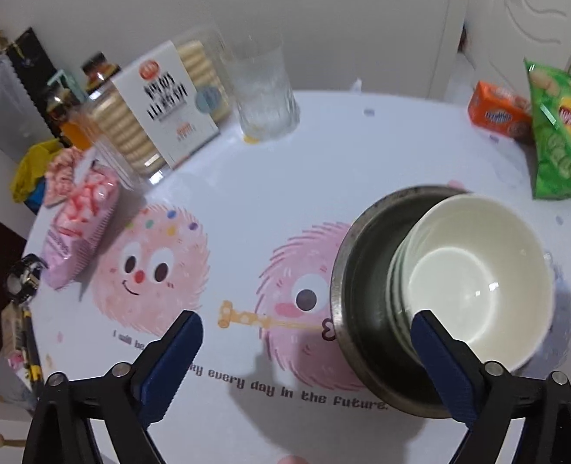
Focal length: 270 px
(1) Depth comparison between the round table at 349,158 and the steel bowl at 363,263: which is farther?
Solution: round table
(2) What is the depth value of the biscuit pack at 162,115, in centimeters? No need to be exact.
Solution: 28
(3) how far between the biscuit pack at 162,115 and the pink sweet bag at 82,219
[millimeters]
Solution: 155
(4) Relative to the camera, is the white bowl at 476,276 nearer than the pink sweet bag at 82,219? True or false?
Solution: true
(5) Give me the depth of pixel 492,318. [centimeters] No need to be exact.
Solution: 14
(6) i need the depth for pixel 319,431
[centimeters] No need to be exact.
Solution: 18
